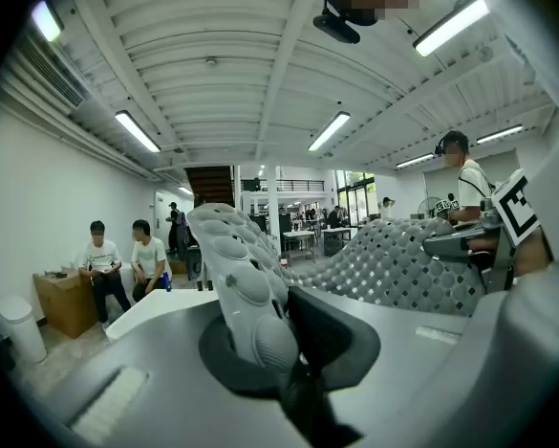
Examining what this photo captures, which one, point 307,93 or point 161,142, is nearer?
point 307,93

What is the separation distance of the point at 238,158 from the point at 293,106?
1.829 metres

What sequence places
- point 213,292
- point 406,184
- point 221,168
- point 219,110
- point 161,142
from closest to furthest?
1. point 213,292
2. point 219,110
3. point 161,142
4. point 221,168
5. point 406,184

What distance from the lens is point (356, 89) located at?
4.244 ft

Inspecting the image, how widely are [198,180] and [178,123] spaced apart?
2.088m

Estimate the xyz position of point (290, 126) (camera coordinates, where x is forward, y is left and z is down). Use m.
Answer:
(2.264, -0.175, -1.740)

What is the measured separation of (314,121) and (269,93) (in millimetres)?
1061

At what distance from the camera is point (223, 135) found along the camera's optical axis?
2362 millimetres

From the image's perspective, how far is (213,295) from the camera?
1.044m

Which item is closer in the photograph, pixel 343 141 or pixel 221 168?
pixel 343 141

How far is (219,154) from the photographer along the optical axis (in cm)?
299.2

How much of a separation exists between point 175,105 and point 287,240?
3361mm

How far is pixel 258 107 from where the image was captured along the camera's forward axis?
1.731 meters

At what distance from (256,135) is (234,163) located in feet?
3.157

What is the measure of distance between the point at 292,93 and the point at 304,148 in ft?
5.768

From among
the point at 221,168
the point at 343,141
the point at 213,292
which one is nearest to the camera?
the point at 213,292

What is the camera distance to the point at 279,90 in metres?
1.419

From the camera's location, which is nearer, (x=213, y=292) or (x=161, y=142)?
(x=213, y=292)

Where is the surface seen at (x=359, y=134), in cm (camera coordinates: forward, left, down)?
(224.8, -153.8, -171.5)

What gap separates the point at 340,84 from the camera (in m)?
1.257

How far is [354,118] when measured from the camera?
192.5 cm

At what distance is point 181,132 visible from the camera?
6.561 ft

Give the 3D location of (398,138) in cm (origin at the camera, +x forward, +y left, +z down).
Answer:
(236.2, -272.0, -193.1)
